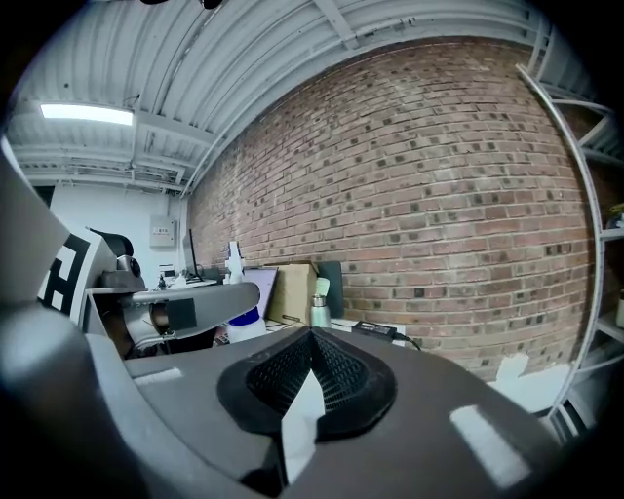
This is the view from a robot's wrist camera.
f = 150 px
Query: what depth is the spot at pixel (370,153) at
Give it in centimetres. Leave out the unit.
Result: 59.6
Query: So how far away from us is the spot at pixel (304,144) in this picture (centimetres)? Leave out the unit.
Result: 79.8
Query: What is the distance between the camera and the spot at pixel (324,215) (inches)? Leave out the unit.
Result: 29.0
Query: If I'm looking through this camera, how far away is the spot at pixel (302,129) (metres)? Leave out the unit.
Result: 0.804
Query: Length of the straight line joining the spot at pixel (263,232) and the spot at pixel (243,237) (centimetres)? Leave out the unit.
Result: 27.1
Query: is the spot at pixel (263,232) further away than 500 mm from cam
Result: yes
